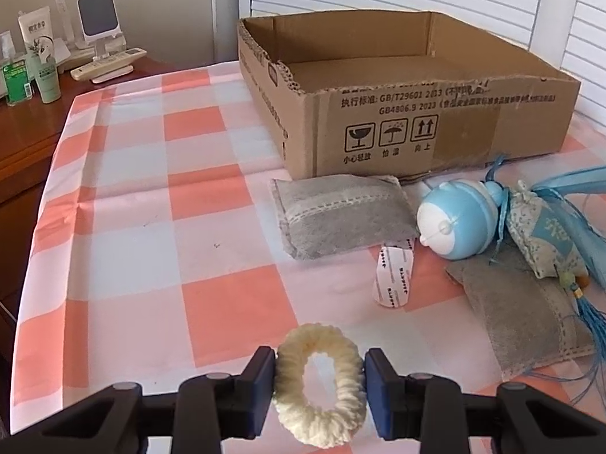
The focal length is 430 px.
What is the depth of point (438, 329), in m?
0.214
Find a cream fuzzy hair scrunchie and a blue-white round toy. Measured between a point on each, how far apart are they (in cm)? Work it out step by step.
Cream fuzzy hair scrunchie: pixel (321, 428), depth ≈ 13.2 cm
Blue-white round toy: pixel (457, 216), depth ≈ 22.1 cm
Offset across the image ≈ 10.7 cm
Depth offset = 22.1 − 13.2 = 8.9 cm
Distance = √(offset across the image² + depth offset²) = √(10.7² + 8.9²) = 13.9 cm
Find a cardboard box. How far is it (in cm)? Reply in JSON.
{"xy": [353, 90], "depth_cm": 23.6}
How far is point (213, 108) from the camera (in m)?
0.385
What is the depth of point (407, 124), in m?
0.267
